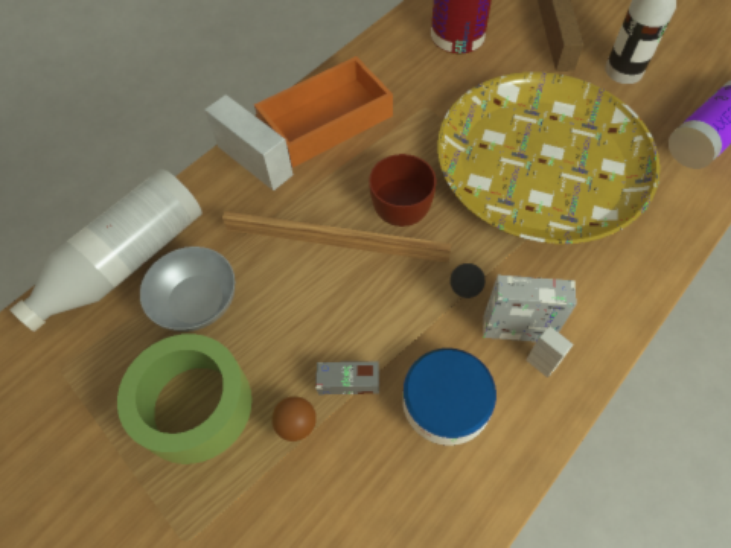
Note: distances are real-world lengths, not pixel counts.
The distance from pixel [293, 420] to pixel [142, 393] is 140mm.
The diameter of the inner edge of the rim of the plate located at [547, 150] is 246mm.
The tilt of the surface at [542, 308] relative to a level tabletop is 88 deg.
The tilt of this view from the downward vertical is 29 deg.
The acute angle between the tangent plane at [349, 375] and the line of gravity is 90 deg.
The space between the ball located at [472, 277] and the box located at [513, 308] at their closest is 17mm.
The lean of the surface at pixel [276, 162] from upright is 0 deg.
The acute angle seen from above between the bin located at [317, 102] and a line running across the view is 34 deg.
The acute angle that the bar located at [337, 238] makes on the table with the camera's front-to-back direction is 76 deg.
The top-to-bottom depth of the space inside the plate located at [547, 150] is 21mm.
